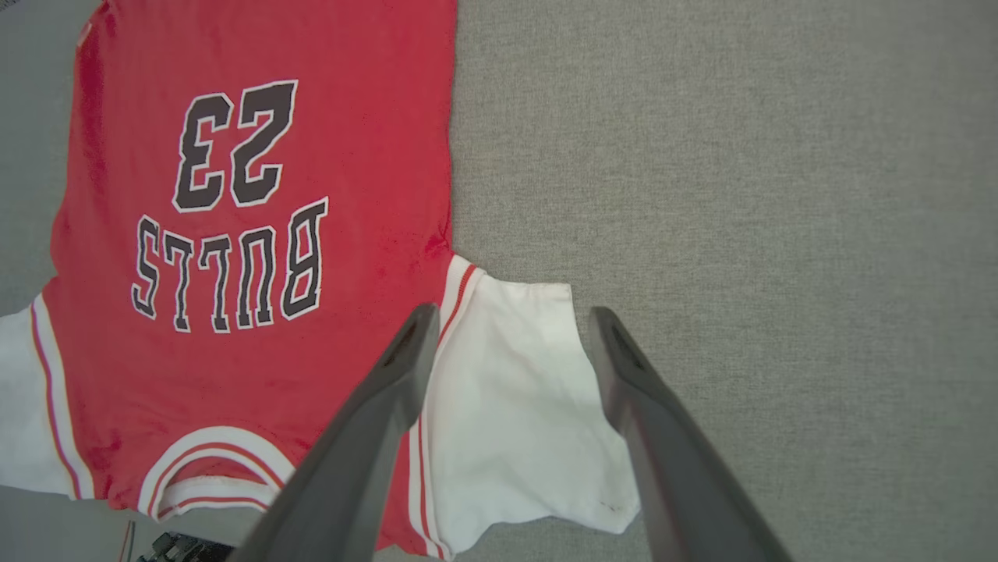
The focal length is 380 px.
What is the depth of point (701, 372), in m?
0.18
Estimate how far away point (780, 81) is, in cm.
18.7
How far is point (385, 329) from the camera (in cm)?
20.9
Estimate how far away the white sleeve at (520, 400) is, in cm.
19.3
